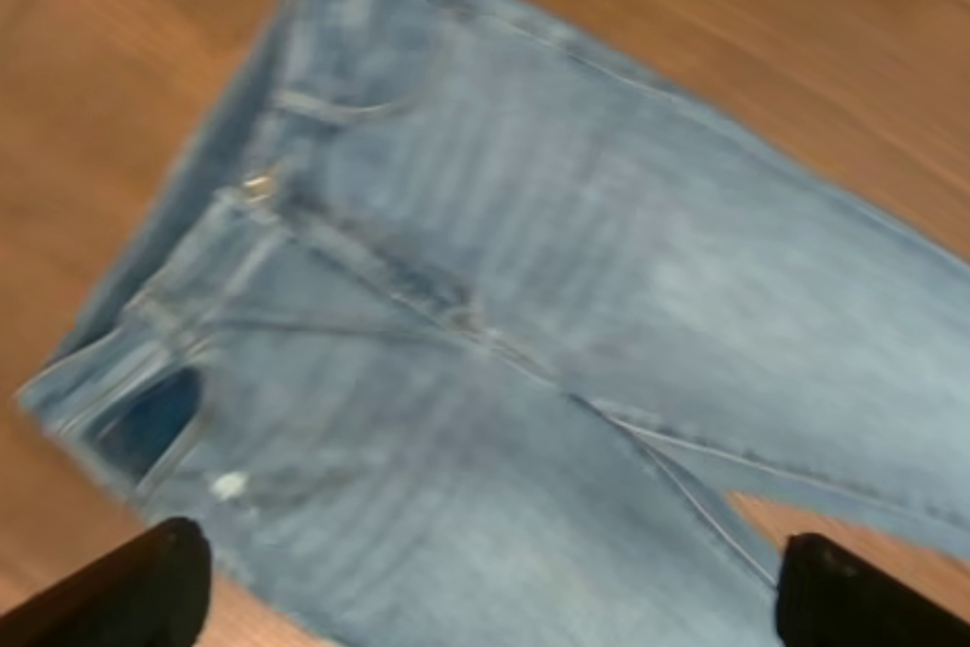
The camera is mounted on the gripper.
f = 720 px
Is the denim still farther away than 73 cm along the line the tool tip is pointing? no
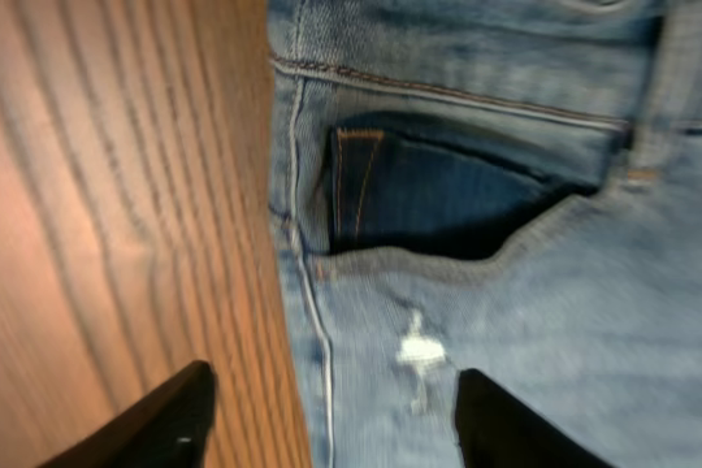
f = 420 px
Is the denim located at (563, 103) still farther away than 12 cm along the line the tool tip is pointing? no
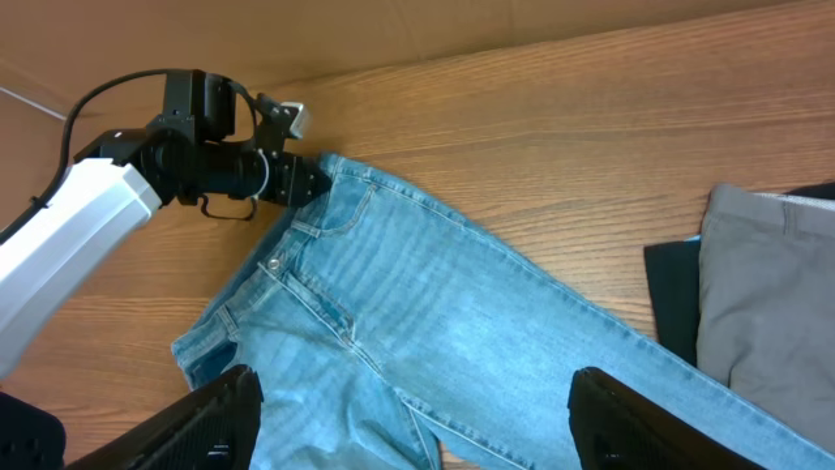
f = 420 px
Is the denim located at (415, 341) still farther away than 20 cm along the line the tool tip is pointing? yes
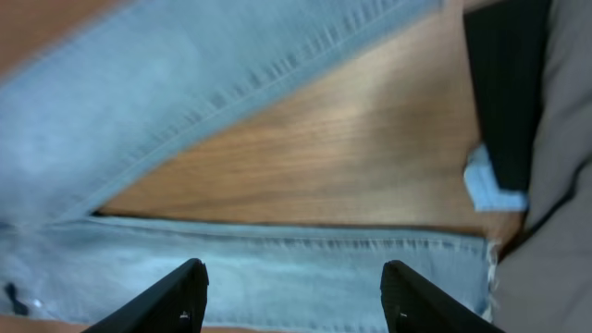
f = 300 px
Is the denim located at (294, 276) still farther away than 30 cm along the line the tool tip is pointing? no
